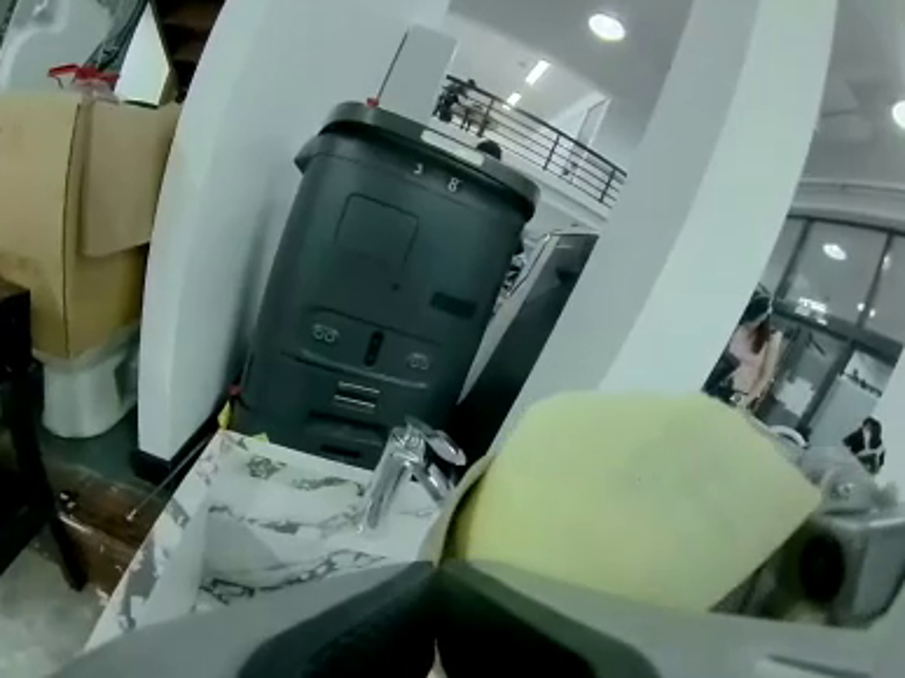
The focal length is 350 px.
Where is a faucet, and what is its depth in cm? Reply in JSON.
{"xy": [415, 438], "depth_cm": 38.6}
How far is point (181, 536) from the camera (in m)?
0.278
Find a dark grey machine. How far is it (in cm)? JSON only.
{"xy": [403, 227], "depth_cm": 70.6}
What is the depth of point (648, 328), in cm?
49.8
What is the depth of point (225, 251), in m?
0.745
